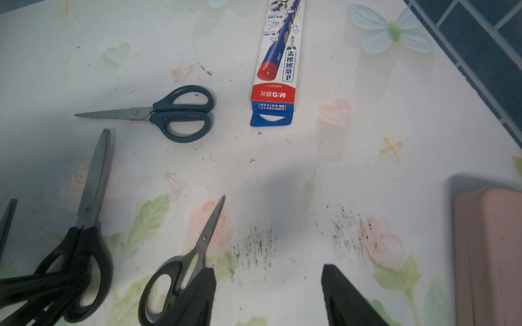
the dark blue scissors at column 174, row 113 lateral side relative to the gripper: Left
forward reach from the gripper tips to the dark blue scissors at column 174, row 113: 15.0cm
required lateral move for the small black-handled scissors at column 195, row 251: Left
Wrist camera up/down from the gripper axis toward the dark blue scissors at column 174, row 113: Up
camera-to-small black-handled scissors at column 195, row 251 distance: 17.0cm
